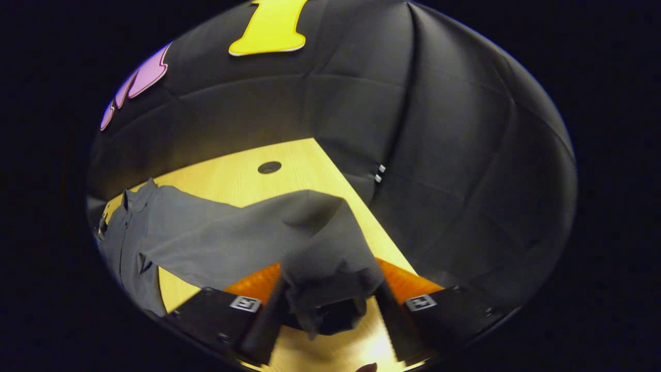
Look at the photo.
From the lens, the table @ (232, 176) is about 31.8 cm away.
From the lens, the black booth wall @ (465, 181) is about 32.2 cm away.
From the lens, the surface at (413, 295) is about 7.3 cm away.
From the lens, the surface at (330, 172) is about 32.5 cm away.
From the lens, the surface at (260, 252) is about 16.4 cm away.
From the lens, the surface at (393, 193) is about 48.1 cm away.
